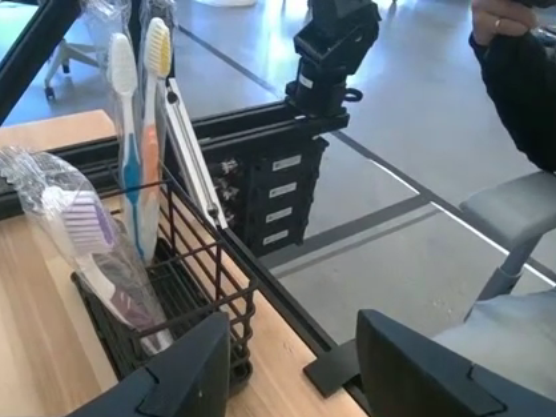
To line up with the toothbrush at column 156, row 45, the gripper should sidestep left.
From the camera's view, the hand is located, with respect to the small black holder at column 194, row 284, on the right.
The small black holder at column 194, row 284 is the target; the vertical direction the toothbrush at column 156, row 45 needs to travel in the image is down.
